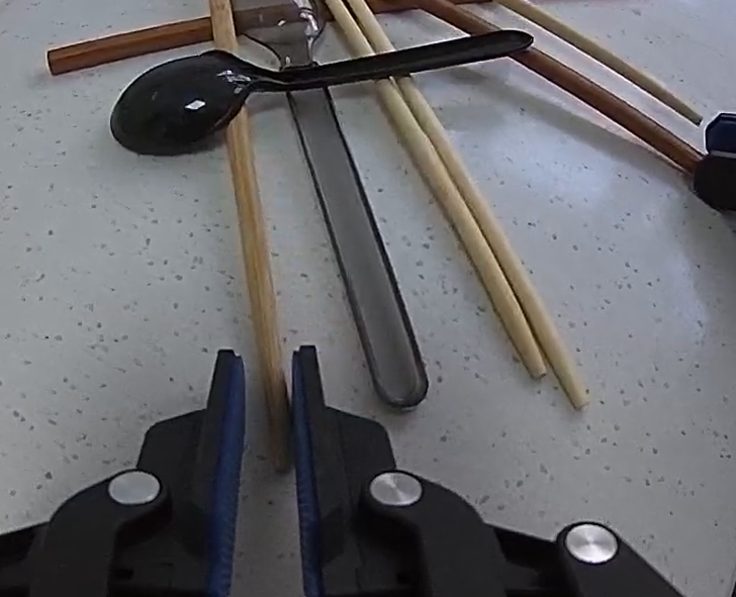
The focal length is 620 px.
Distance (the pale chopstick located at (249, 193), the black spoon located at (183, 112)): 2.9 cm
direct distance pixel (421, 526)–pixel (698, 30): 25.0 cm
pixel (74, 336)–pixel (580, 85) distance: 16.2 cm
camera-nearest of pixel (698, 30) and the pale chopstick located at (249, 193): The pale chopstick located at (249, 193)
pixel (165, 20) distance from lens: 19.1 cm
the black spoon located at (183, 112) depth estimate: 15.3 cm
